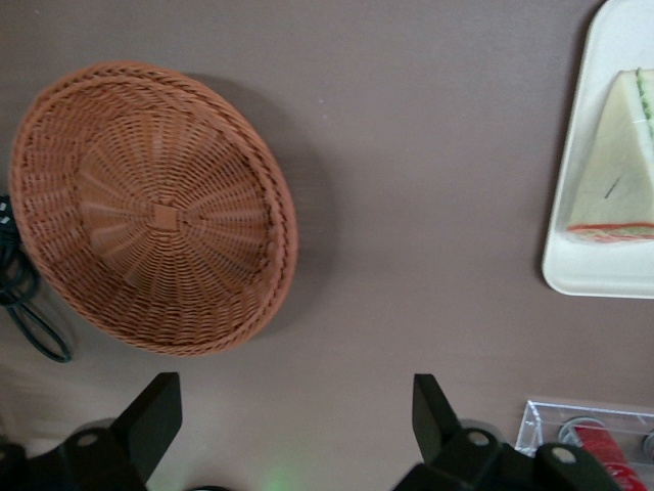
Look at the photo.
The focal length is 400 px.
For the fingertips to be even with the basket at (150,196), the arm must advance 267 mm.
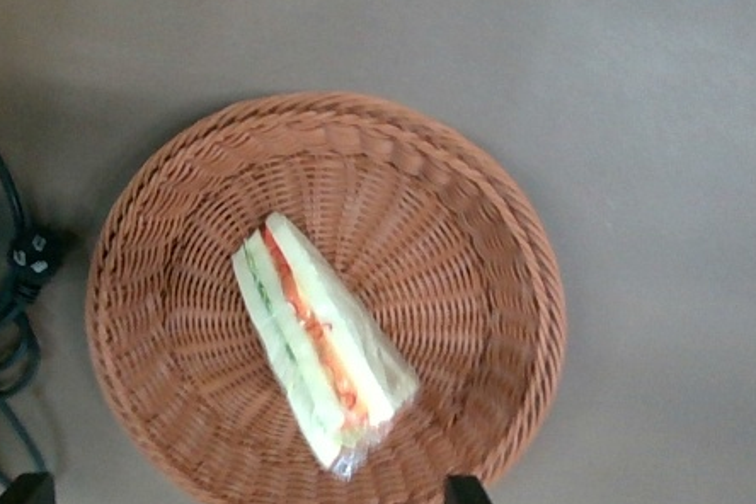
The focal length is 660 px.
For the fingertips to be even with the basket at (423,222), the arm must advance 269 mm.
